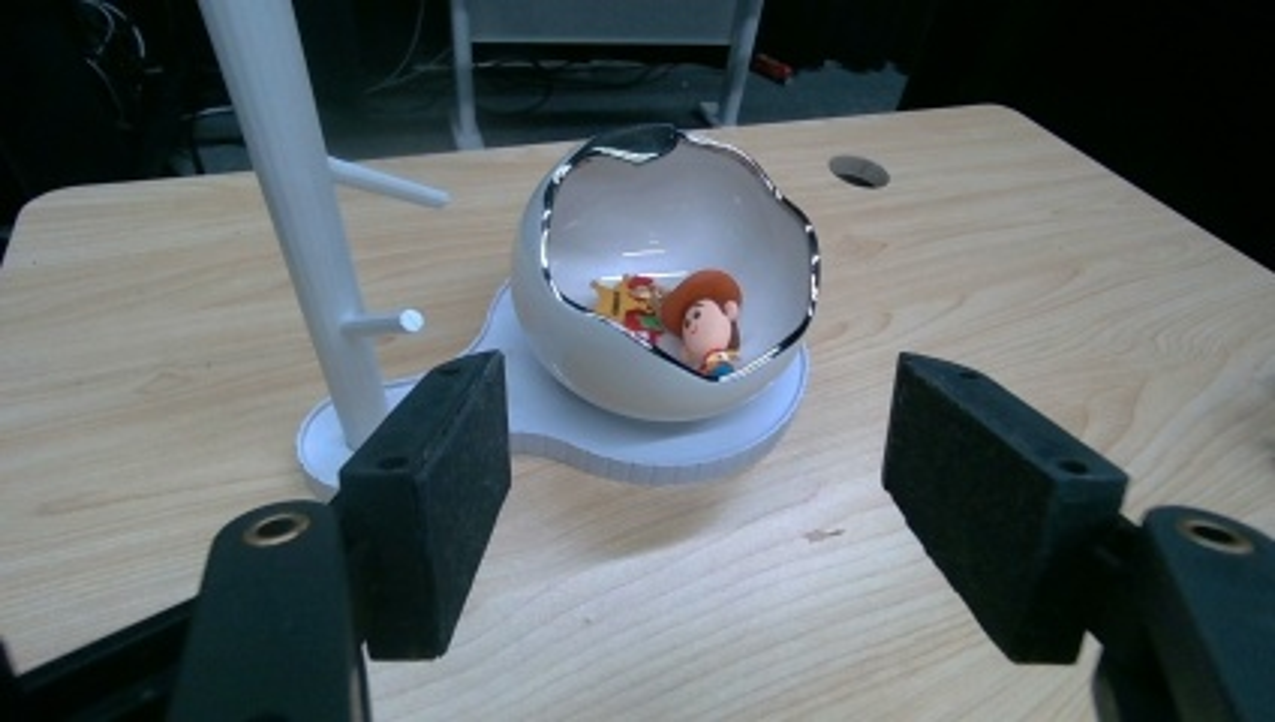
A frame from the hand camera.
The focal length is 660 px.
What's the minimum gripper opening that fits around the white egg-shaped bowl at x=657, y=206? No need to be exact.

The breadth of the white egg-shaped bowl at x=657, y=206 is about 5 inches.

